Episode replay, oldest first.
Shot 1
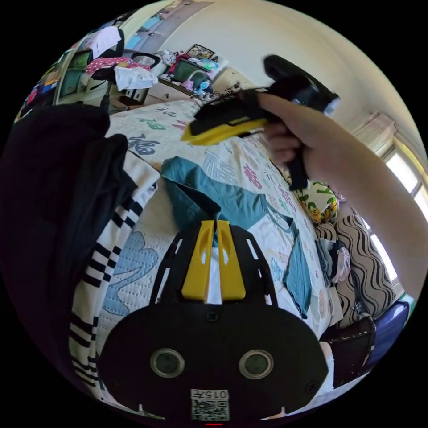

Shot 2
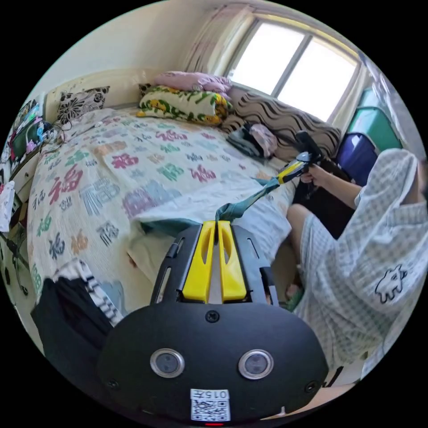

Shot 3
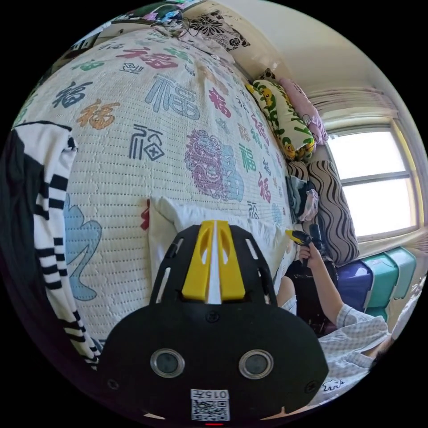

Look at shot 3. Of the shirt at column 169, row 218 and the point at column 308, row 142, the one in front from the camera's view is the shirt at column 169, row 218.
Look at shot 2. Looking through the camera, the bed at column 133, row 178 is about 420 mm away.
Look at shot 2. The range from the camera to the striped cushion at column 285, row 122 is 829 mm.
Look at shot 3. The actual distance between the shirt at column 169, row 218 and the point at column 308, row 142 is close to 1279 mm.
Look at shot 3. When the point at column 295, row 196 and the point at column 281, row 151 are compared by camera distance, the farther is the point at column 281, row 151.
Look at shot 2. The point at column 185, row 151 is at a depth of 636 mm.
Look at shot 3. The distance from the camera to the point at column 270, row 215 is 502 mm.
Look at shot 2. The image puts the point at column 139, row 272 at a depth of 265 mm.
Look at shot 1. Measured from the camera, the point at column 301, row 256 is 446 mm away.
